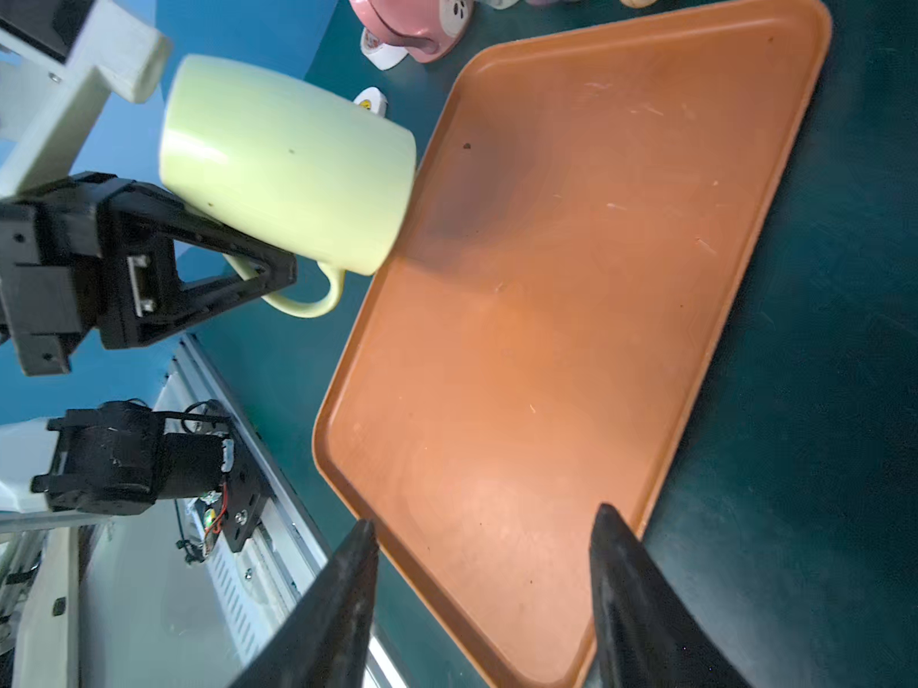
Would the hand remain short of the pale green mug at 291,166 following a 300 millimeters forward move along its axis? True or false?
False
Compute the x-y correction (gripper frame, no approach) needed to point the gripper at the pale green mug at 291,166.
Left by 0.079 meters, then up by 0.068 meters
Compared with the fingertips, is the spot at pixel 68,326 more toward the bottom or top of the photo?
Top
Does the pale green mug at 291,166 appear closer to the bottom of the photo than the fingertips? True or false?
False
